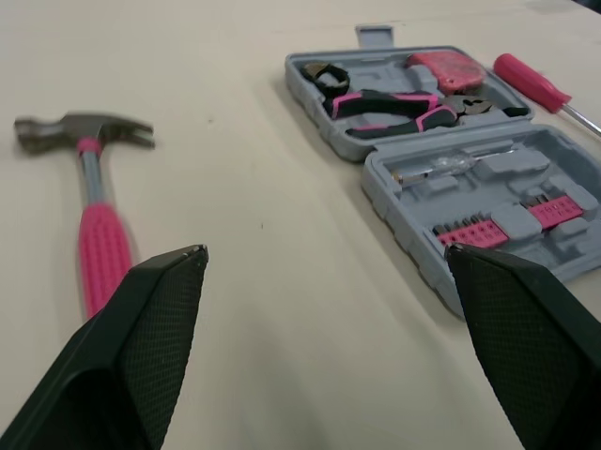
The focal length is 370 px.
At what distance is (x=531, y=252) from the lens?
20.4cm

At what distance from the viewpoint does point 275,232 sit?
19.0cm

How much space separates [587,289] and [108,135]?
11.49 inches

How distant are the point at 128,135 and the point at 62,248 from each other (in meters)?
0.089

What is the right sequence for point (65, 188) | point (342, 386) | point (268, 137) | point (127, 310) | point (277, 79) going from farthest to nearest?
1. point (277, 79)
2. point (268, 137)
3. point (65, 188)
4. point (342, 386)
5. point (127, 310)

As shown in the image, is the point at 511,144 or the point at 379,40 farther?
the point at 379,40

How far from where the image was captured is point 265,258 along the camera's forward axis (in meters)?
0.180

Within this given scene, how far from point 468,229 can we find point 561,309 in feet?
0.459

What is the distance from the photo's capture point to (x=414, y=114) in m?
0.285

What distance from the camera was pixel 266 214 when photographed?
198 millimetres

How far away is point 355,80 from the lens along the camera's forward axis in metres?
0.295

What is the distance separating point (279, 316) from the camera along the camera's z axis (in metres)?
0.161

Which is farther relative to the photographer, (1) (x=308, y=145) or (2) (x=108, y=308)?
(1) (x=308, y=145)

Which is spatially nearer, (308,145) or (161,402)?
(161,402)

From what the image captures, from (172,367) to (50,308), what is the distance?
0.105 meters

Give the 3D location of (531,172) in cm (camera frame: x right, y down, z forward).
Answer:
(16.1, -3.6, 25.4)

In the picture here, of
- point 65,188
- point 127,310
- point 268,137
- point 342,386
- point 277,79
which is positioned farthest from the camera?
point 277,79

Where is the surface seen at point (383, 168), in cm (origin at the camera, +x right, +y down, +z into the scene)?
(4.9, -3.4, 21.8)

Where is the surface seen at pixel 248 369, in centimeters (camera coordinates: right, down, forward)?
(-2.1, 5.7, 14.4)

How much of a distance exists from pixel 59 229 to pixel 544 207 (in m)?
0.272

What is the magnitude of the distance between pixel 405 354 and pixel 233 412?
74 millimetres

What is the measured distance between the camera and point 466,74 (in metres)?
0.325

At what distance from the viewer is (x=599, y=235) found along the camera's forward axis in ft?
0.732
